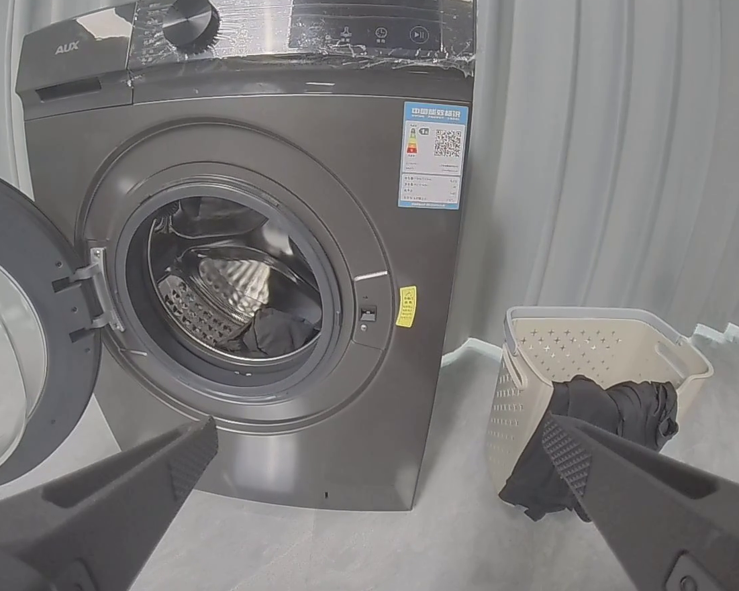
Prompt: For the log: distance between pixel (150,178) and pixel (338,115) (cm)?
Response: 24 centimeters

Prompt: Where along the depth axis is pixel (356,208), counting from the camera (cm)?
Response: 37 centimeters

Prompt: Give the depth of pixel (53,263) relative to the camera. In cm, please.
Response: 35 centimeters

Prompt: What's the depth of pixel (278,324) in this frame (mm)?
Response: 607 millimeters

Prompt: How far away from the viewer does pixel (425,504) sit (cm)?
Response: 67 centimeters

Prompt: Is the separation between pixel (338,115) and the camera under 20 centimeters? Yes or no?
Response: no

